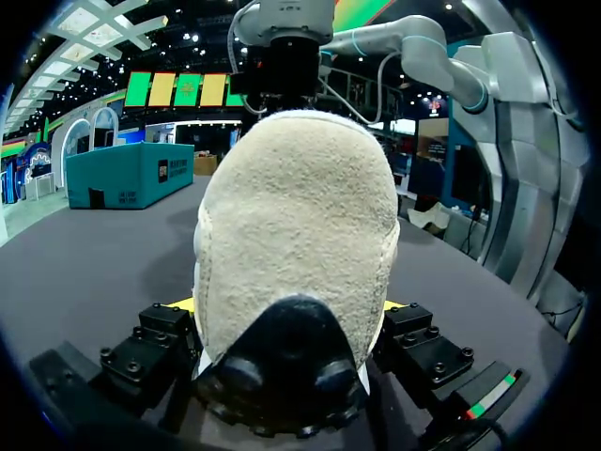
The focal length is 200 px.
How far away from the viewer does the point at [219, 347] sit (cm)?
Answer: 5.0 centimeters or so.
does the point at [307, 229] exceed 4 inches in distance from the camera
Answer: No.
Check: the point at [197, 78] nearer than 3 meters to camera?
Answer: No.
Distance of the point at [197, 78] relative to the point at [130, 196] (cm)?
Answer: 537.4 centimeters or so.
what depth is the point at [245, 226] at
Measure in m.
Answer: It's roughly 0.054 meters from the lens.
